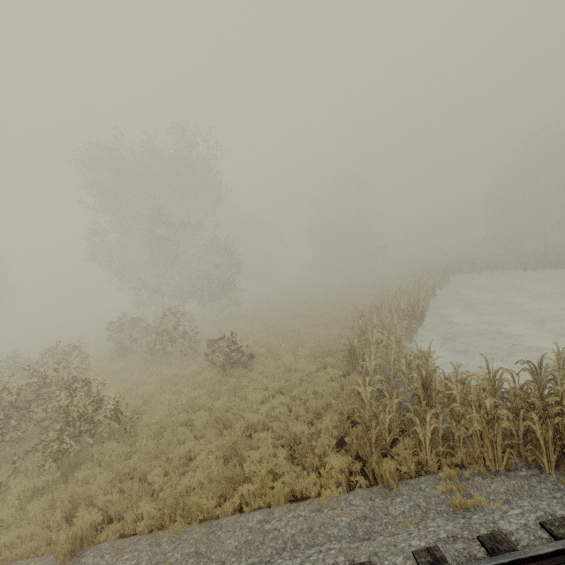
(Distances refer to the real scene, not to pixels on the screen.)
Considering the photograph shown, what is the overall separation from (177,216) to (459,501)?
30634 mm

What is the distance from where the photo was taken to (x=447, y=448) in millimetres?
6551

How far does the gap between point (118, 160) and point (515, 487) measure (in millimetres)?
28582

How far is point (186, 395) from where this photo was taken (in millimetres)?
10922

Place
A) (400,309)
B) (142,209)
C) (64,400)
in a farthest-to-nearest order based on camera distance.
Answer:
(142,209) > (400,309) > (64,400)

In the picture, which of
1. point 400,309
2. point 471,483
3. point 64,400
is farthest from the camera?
point 400,309

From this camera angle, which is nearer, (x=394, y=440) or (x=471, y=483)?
(x=471, y=483)

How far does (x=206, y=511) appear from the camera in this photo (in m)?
5.73

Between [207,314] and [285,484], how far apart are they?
2501cm

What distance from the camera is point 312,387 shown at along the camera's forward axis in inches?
420

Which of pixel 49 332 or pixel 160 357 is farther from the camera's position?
pixel 49 332

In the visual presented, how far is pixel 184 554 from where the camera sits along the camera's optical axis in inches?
191

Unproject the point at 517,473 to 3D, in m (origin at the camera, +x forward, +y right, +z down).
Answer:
(5.50, 4.58, 3.72)

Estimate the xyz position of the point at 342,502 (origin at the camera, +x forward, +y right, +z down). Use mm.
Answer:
(5445, 1166, 4246)

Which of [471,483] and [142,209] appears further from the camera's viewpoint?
[142,209]

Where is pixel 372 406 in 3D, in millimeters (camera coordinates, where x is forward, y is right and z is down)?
(8180, 2594, 3591)

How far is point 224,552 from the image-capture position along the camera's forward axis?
189 inches

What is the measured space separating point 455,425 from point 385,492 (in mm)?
2400

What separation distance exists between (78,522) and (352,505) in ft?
17.9

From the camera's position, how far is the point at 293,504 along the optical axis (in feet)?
18.4

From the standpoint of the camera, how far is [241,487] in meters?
6.20

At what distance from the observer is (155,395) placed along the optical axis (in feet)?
37.4
